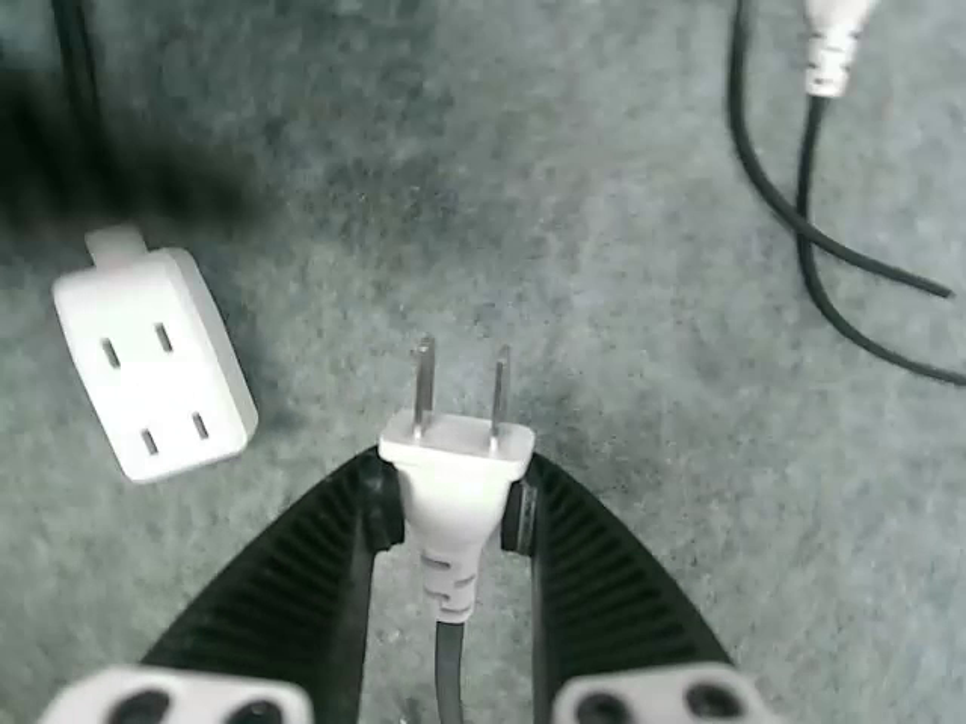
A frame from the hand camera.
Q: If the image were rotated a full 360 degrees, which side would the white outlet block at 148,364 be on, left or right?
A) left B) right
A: A
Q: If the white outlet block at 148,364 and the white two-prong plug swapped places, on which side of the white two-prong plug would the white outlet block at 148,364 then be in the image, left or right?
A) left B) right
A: B
